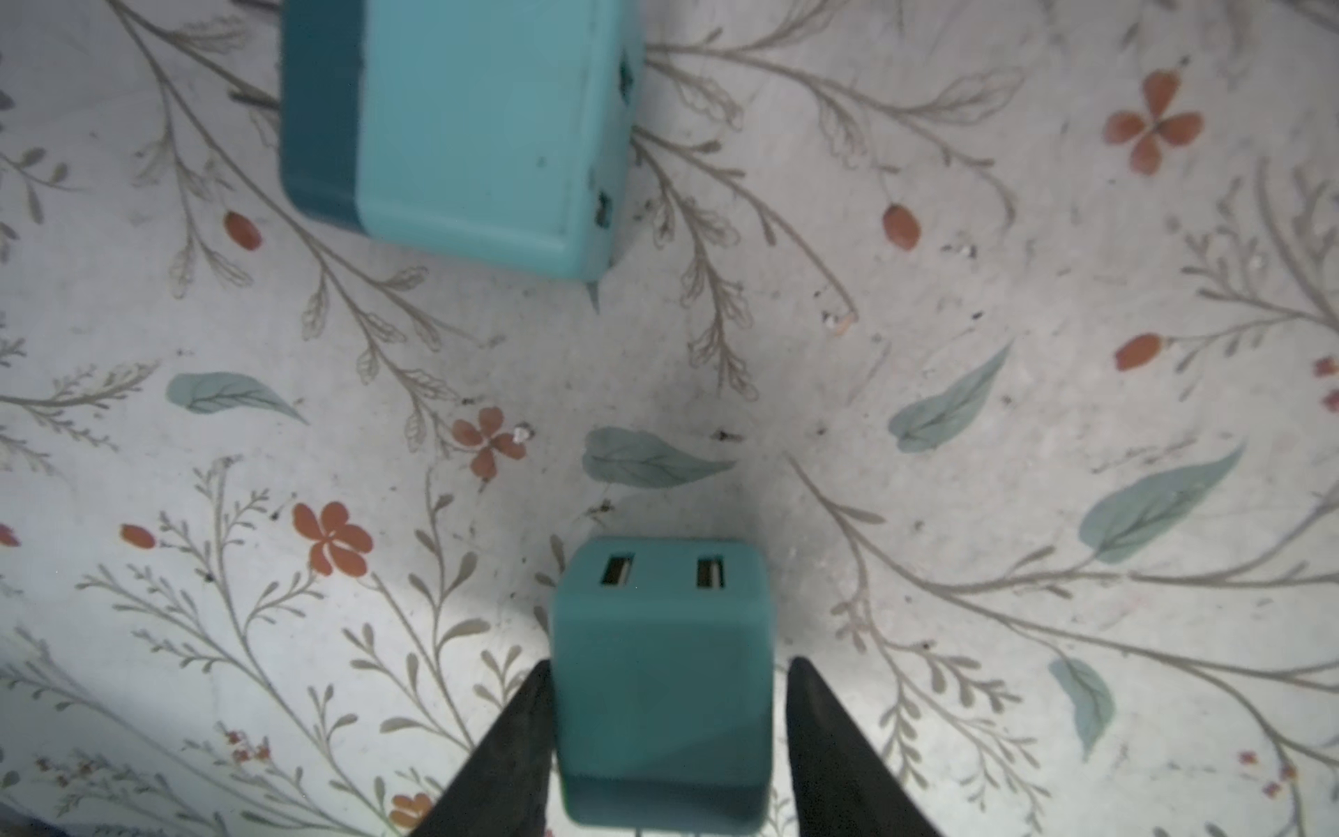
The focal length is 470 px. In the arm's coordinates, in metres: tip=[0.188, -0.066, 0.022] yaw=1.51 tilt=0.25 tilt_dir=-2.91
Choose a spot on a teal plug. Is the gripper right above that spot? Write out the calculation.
Teal plug: pixel (660, 681)
Going straight down, the gripper lands at: (666, 690)
Error right in the image ≈ -0.001 m
Error up in the image ≈ 0.012 m
Image right, in the arm's axes = (cos(yaw), sin(yaw)) = (cos(1.51), sin(1.51)) = (0.061, 0.998)
Image up, in the arm's axes = (-sin(yaw), cos(yaw)) = (-0.998, 0.061)
Move = error right · image right + error up · image up = -0.001 · (0.061, 0.998) + 0.012 · (-0.998, 0.061) = (-0.012, 0.000) m
New position = tip + move = (0.188, -0.066) + (-0.012, 0.000) = (0.176, -0.066) m
Distance to move = √((-0.012)² + 0.000²) = 0.012 m
Lined up (within 0.02 m)? 0.012 < 0.02, so yes
